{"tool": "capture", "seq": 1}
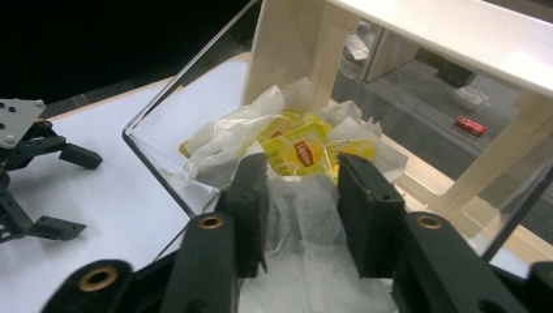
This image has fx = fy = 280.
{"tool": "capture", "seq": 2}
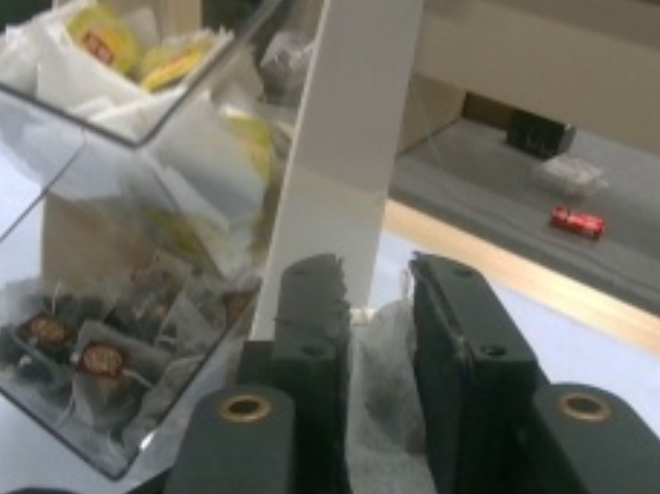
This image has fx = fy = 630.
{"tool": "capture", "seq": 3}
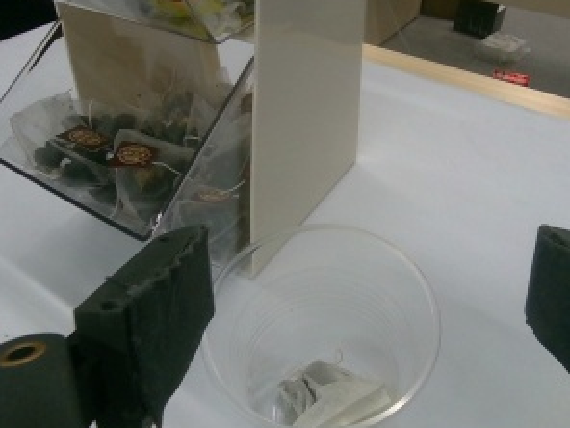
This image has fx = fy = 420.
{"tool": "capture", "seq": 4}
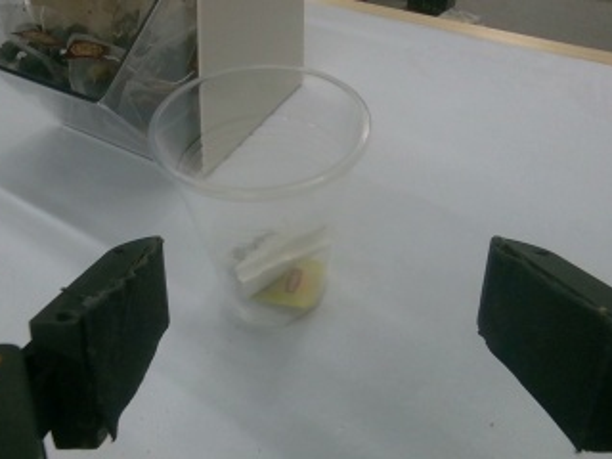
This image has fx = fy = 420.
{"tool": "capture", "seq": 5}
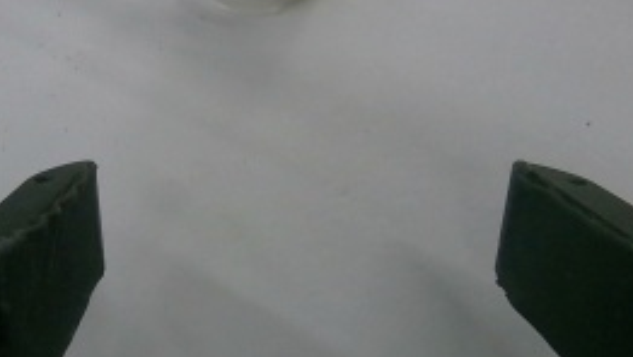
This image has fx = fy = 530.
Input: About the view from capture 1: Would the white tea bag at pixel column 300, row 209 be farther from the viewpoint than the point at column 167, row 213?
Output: nope
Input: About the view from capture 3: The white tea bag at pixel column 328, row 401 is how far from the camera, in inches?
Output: 6.1
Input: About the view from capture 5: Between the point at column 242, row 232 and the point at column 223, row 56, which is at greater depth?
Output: point at column 223, row 56
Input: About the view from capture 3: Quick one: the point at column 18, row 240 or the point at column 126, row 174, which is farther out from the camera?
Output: point at column 18, row 240
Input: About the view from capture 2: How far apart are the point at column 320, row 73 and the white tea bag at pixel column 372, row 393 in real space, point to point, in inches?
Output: 5.9
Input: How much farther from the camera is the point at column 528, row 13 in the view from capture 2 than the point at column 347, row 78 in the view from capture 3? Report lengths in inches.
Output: 49.5
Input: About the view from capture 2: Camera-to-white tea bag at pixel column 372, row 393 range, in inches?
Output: 3.5
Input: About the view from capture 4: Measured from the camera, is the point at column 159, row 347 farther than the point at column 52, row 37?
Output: nope
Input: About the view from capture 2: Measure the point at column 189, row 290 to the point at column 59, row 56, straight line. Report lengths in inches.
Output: 5.4
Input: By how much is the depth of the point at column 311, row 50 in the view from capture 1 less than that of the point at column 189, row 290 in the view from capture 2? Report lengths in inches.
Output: 5.2
